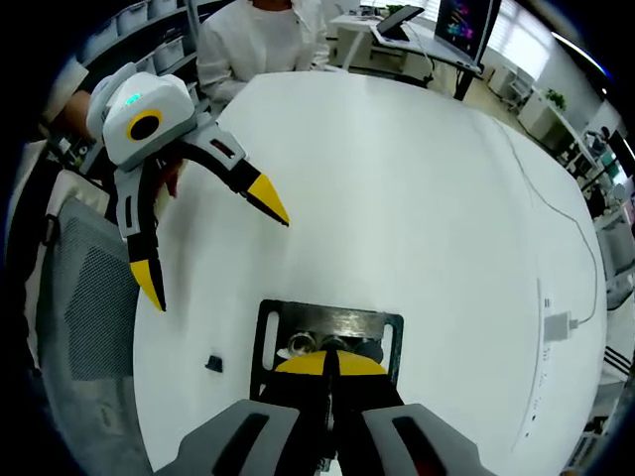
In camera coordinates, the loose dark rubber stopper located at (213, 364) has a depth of 16.2 centimetres.
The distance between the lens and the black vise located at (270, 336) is 18.2 centimetres.
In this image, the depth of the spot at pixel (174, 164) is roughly 15.6 centimetres.
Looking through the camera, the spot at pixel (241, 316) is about 18.8 centimetres away.
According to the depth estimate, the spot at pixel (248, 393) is 16.2 centimetres from the camera.
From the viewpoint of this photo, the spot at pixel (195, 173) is 25.3 centimetres away.
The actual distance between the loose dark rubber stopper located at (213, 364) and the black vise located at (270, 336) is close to 6.7 centimetres.
